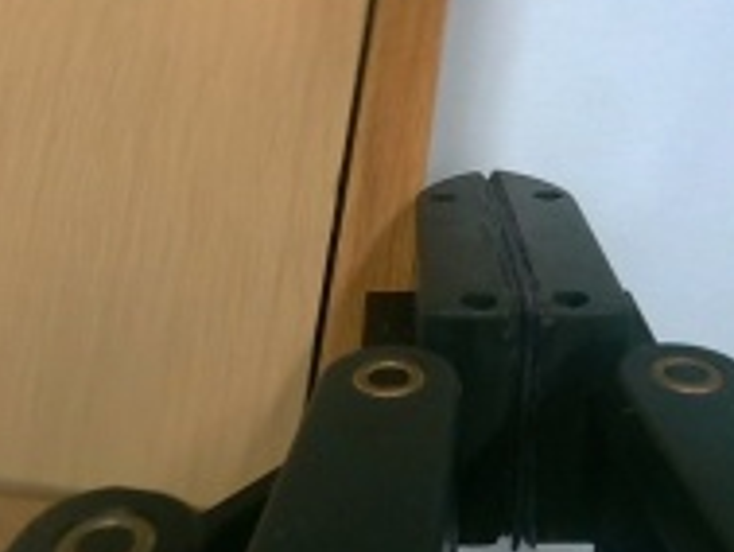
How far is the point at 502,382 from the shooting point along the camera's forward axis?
8.1cm

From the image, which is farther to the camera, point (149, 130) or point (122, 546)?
point (149, 130)

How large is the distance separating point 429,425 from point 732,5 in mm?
101

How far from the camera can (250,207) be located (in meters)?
0.099

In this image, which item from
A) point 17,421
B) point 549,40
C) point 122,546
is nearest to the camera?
point 122,546

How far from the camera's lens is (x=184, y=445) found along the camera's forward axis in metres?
0.094

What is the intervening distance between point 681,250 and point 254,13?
0.069m

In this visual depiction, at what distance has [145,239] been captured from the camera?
0.097 meters

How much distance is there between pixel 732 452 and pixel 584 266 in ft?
0.092

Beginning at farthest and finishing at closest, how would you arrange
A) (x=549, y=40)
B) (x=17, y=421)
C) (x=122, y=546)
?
(x=549, y=40), (x=17, y=421), (x=122, y=546)

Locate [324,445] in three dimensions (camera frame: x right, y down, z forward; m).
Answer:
(-0.003, 0.013, 0.067)

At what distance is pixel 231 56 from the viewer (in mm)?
102

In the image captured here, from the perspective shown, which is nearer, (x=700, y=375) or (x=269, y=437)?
(x=700, y=375)

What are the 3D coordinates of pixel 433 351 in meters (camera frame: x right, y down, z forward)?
(0.006, 0.007, 0.081)

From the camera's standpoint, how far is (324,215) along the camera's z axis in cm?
10.0

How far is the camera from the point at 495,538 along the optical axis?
8.5 cm

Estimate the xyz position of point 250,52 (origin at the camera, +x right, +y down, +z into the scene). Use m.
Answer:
(-0.014, -0.027, 0.102)

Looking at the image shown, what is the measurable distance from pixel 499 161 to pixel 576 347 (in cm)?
4.9

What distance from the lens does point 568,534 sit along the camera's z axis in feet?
0.274

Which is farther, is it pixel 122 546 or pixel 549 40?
pixel 549 40

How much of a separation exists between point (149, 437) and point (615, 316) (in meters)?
0.051

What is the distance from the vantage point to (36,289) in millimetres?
95

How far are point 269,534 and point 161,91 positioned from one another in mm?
60
